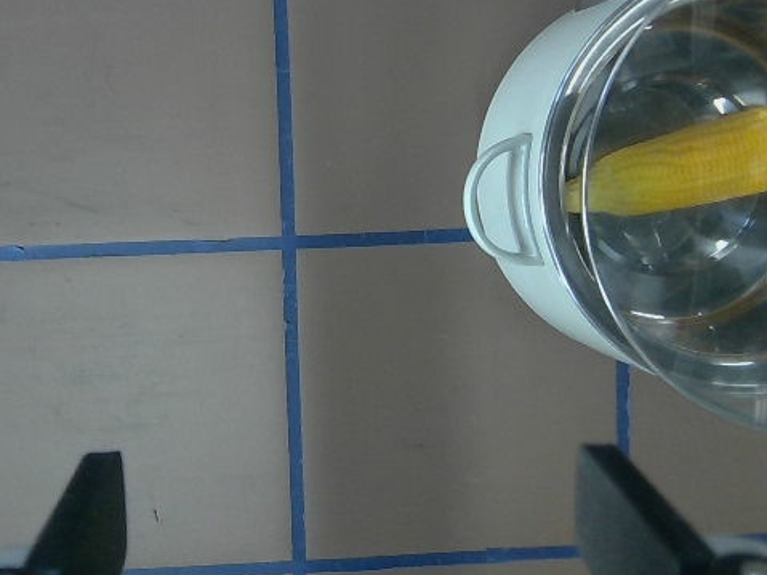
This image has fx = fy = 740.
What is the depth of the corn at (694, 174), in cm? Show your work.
True size ~ 4.6 cm
Edges: (684, 129), (702, 204)
Size in the image = sqrt((702 - 684)**2 + (204 - 129)**2) = 77 px
Distance from the camera = focal length * true size / size in the image = 740 * 4.6 / 77 = 44.2 cm
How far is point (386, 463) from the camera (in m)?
0.535
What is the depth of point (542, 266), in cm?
41.2
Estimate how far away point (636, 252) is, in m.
0.483
